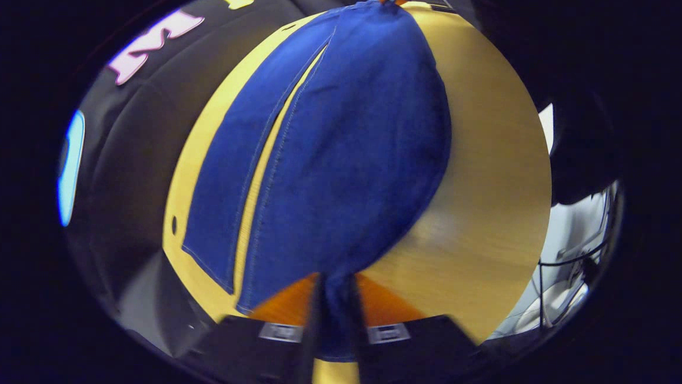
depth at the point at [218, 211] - 9.7 in.
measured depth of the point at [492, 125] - 4.9 in.
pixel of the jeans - [341, 155]
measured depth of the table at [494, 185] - 4.6 in.
